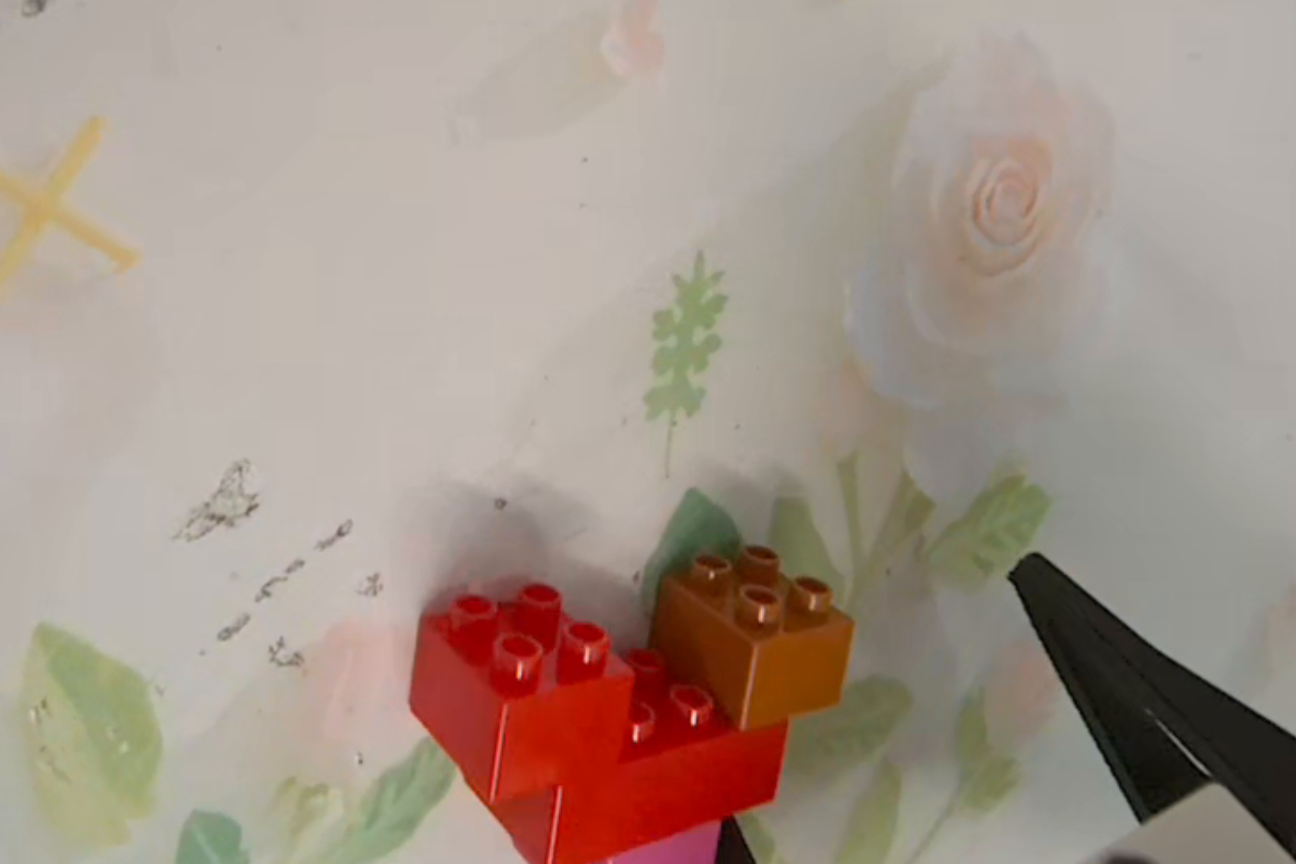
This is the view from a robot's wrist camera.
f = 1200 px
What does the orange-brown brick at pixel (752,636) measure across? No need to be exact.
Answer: 4 cm.
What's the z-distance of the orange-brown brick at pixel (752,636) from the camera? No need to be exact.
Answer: 26 cm.
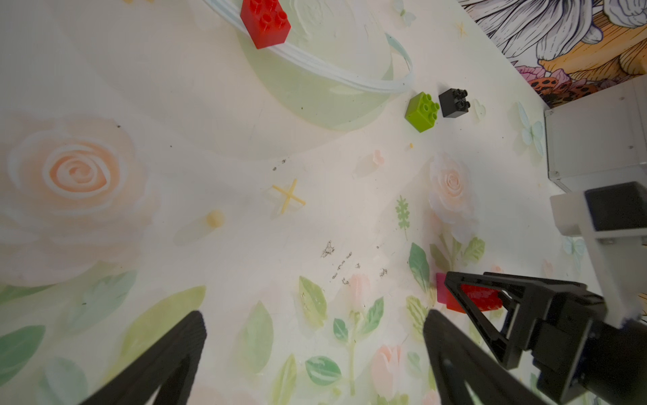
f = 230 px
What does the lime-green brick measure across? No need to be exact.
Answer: 4 cm.
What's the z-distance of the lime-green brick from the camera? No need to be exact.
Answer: 28 cm.
